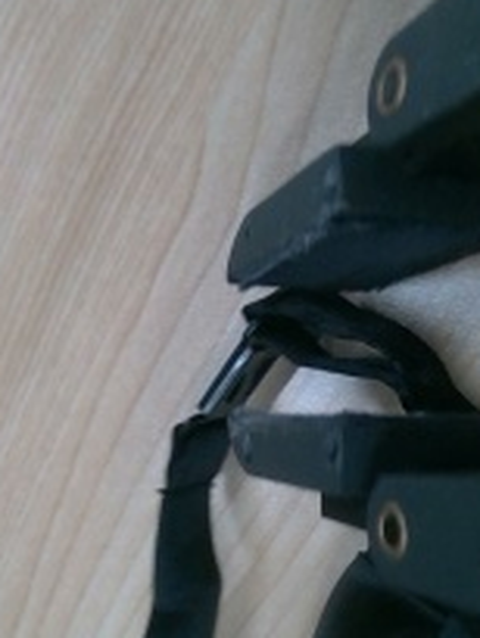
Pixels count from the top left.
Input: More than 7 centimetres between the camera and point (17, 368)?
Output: yes
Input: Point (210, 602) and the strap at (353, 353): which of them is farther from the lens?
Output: point (210, 602)
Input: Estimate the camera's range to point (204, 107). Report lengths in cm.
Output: 12.4 centimetres
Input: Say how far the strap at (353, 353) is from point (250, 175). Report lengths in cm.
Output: 4.1 centimetres
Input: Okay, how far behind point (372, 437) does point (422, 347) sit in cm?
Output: 3.4 centimetres
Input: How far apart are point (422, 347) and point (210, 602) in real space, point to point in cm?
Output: 6.1 centimetres
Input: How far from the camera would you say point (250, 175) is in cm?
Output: 12.1 centimetres
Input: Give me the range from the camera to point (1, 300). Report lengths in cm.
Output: 16.0 centimetres
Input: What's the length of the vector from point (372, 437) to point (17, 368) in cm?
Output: 11.1 centimetres
